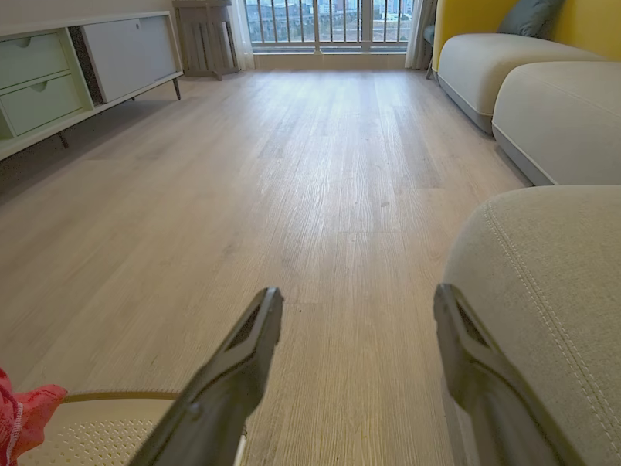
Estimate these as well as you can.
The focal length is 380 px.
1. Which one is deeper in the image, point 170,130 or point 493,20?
Point 493,20
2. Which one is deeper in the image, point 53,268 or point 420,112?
Point 420,112
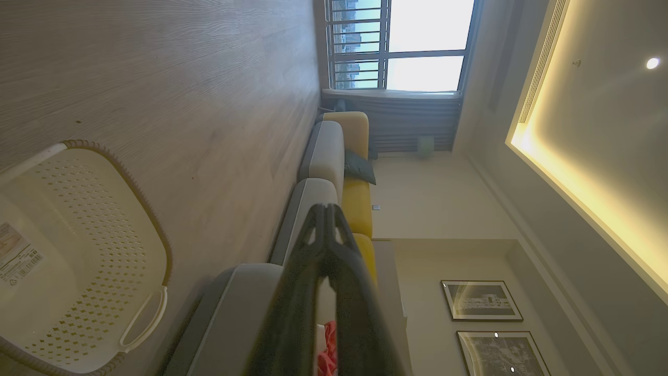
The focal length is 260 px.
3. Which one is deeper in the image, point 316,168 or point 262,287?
Point 316,168
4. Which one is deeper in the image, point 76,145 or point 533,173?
Point 533,173
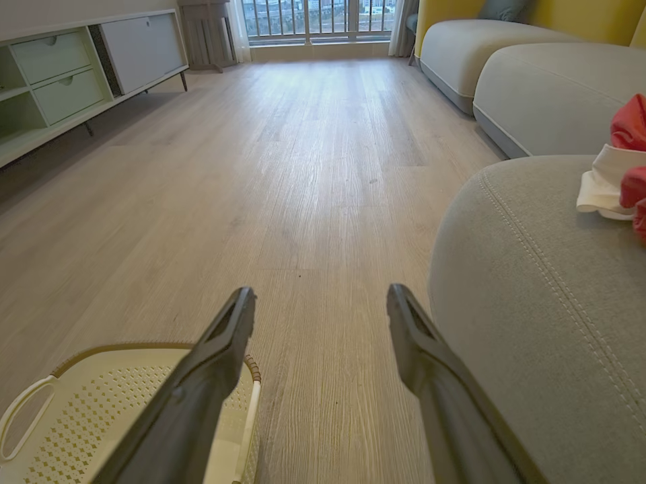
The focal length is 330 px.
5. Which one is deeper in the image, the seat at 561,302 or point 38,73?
Point 38,73
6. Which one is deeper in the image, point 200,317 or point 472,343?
Point 200,317
